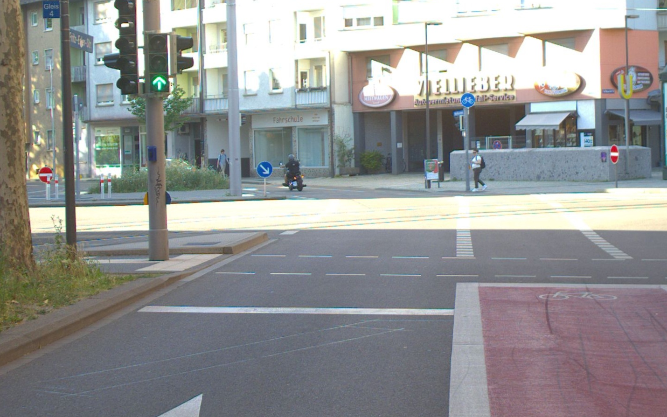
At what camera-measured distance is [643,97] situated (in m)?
77.9

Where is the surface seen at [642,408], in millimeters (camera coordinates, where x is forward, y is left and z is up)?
(9669, -1854, -1194)

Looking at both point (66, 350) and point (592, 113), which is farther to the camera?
point (592, 113)

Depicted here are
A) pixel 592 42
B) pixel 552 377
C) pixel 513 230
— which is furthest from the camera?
pixel 592 42

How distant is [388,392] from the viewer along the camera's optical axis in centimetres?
1018

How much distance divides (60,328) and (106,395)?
3030 millimetres

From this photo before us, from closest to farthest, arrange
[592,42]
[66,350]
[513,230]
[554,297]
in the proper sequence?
[66,350]
[554,297]
[513,230]
[592,42]

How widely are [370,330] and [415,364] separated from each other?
215 cm

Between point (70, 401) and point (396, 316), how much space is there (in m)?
5.42

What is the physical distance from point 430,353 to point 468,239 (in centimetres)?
1500

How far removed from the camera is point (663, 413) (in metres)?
9.49

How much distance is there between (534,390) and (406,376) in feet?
3.27

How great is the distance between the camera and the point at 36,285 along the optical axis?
15.3m

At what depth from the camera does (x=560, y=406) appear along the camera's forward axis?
976 centimetres

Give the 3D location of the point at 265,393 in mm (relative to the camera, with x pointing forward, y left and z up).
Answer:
(10153, 435, -1164)

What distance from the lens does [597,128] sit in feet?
255

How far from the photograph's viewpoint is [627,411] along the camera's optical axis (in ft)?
31.5

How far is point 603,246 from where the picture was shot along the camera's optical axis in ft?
83.0

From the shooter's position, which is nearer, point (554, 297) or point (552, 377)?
point (552, 377)

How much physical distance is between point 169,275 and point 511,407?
28.5ft

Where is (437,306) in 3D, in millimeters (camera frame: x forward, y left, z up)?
(15635, -1017, -946)

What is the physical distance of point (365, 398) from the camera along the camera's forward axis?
10.0 metres

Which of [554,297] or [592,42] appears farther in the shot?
[592,42]
